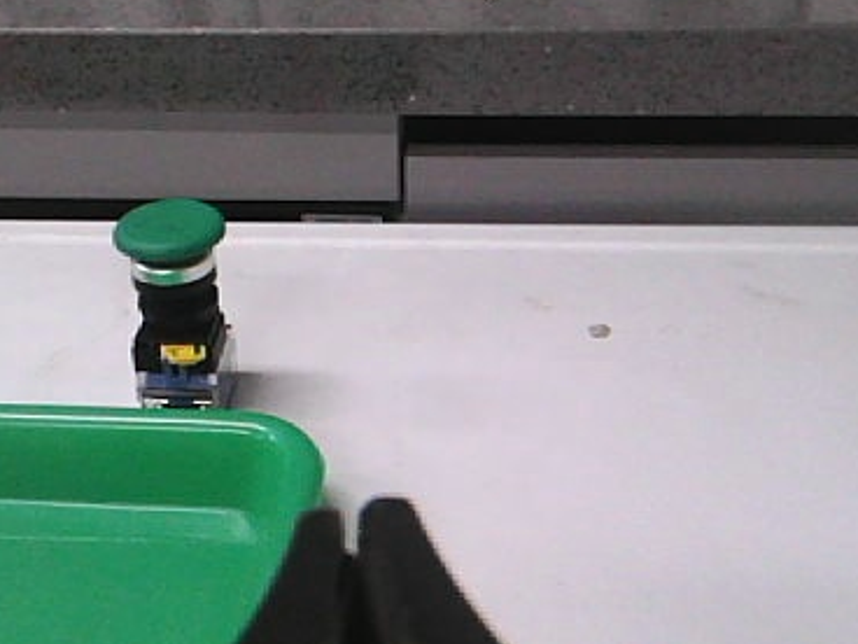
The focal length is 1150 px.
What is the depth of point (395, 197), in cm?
55.7
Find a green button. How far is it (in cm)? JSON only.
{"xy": [162, 234], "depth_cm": 38.7}
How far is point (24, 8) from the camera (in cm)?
54.9
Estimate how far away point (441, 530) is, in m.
0.369
